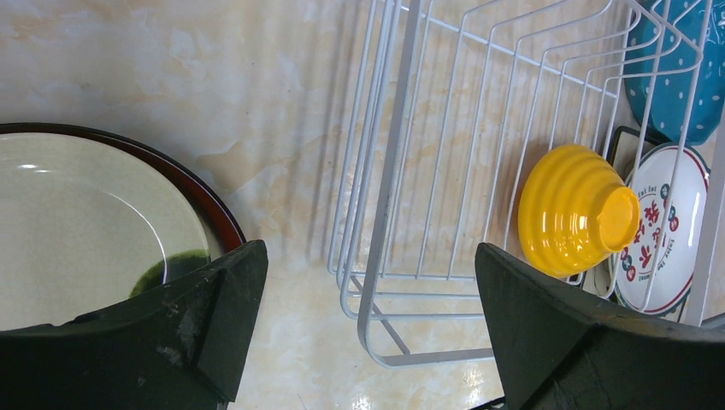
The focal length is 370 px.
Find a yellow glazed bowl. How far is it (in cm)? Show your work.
Pixel: (577, 205)
Edge pixels: (525, 253), (616, 173)
Size in the image = sqrt((616 - 525)**2 + (253 - 173)**2) = 121 px
Physical size ~ 10.0 cm
Depth = focal length * physical size / size in the image = 370 * 10.0 / 121 = 30.6 cm
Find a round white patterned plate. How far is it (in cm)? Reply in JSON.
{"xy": [99, 219], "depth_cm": 20.5}
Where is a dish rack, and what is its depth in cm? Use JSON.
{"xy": [489, 84], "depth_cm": 32.7}
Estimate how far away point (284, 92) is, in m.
0.254
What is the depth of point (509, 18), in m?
0.329
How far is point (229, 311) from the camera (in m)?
0.110
